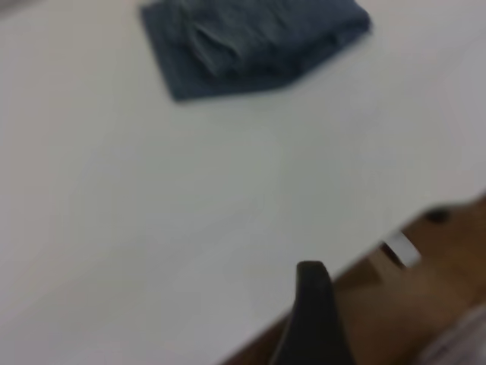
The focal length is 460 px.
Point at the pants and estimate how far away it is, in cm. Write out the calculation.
Location: (250, 45)
Edges: (153, 50), (339, 50)
Size in pixels = 339 - 153 = 186 px
True size: about 25.0 cm
Distance = focal length * true size / size in pixels = 460 * 25.0 / 186 = 61.8 cm
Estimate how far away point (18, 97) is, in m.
0.590
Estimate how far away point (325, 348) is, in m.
0.086
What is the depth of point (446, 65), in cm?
62.3
